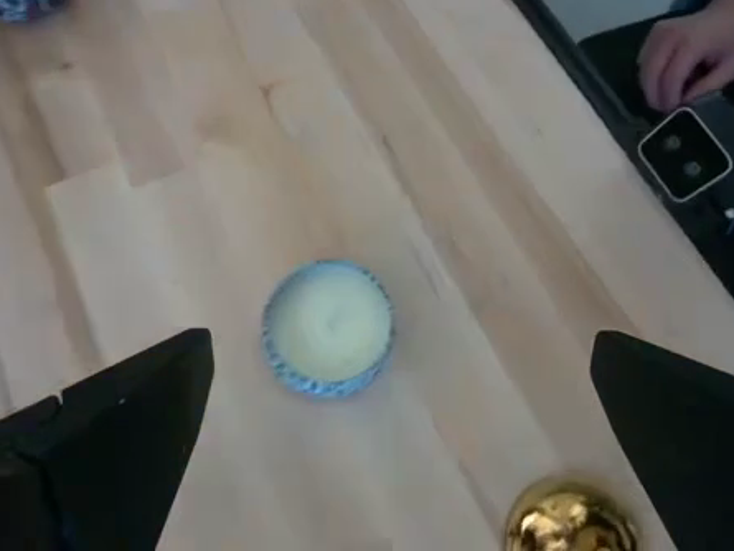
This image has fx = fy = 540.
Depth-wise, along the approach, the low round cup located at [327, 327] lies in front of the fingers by 13 centimeters.
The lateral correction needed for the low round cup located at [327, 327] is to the left.
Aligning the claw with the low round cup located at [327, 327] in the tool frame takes 2 centimeters left and 6 centimeters down.
